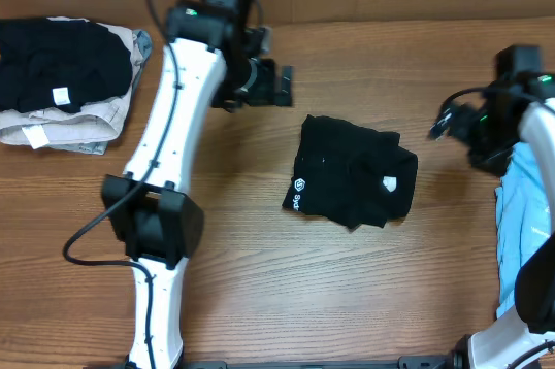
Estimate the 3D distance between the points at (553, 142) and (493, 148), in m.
0.199
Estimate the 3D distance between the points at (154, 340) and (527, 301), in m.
0.463
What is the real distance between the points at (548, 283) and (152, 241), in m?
0.427
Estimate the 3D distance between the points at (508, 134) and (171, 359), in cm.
57.0
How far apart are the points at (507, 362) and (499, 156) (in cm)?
31.0
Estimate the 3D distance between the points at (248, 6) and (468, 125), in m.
0.383
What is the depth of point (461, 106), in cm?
75.0
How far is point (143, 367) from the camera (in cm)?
66.1
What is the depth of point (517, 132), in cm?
64.5
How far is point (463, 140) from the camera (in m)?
0.734
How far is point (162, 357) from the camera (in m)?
0.649
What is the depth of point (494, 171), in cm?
75.8
